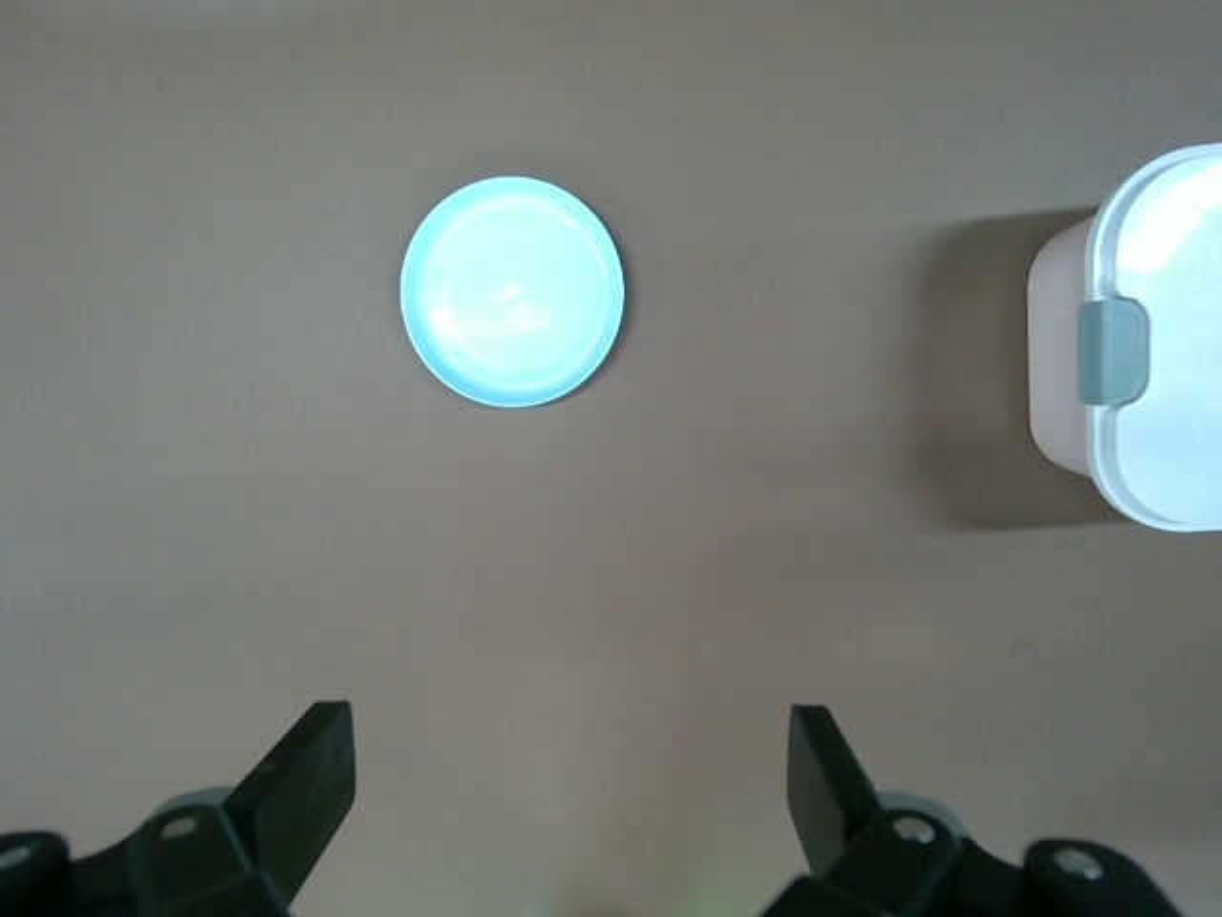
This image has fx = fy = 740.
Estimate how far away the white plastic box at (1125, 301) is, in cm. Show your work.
True size ≈ 20.7 cm
Opposite edges: (1125, 182), (1125, 512)
Apparent size = 512 - 182 = 330 px
Depth = focal length * true size / apparent size = 740 * 20.7 / 330 = 46.4 cm
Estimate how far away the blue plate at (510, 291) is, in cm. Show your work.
True size ≈ 18.4 cm
Opposite edges: (512, 178), (512, 405)
Apparent size = 405 - 178 = 227 px
Depth = focal length * true size / apparent size = 740 * 18.4 / 227 = 60.0 cm
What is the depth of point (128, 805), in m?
0.702
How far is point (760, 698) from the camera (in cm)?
65.9
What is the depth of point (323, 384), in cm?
64.0
